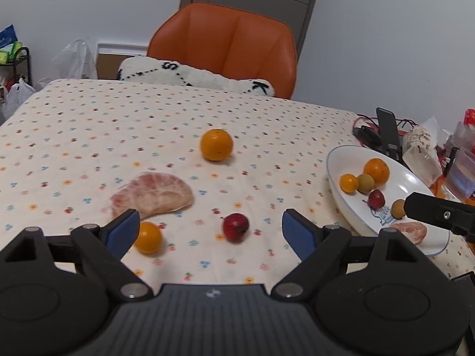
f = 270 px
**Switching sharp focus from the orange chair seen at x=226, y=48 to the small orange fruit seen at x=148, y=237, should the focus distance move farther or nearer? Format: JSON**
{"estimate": "nearer"}

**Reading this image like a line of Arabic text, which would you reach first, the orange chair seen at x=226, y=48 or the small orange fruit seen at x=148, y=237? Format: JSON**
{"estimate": "the orange chair"}

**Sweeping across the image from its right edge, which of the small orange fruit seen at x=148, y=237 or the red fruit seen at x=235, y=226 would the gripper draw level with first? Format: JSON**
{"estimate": "the red fruit"}

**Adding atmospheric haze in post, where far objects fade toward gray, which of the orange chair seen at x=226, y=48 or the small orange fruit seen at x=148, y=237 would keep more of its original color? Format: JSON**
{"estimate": "the small orange fruit"}

